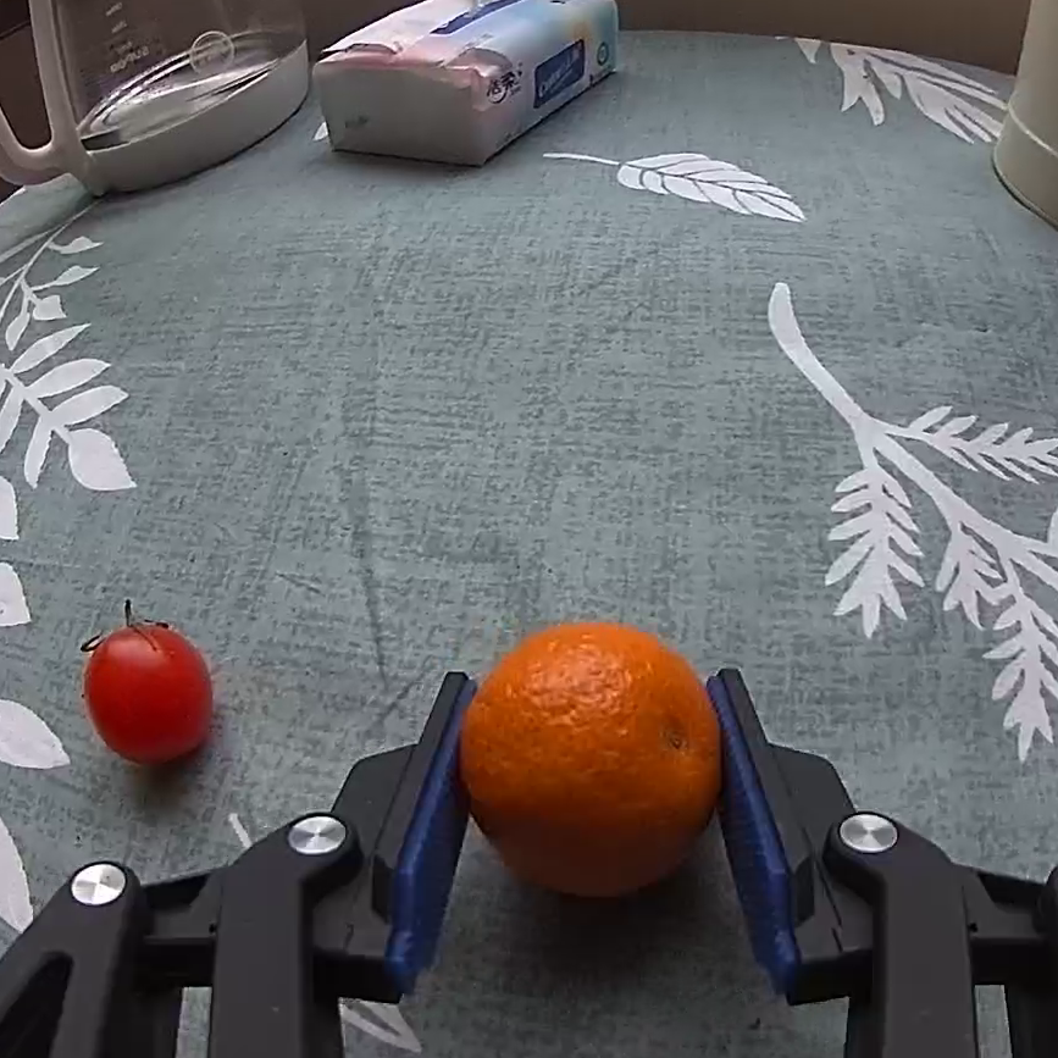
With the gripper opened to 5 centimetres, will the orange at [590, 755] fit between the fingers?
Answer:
yes
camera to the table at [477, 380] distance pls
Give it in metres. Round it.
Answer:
0.20 metres
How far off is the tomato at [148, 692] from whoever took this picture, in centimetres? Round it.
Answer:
12 centimetres
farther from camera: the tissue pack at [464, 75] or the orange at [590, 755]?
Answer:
the tissue pack
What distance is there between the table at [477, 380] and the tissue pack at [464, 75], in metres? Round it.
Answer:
0.15 metres
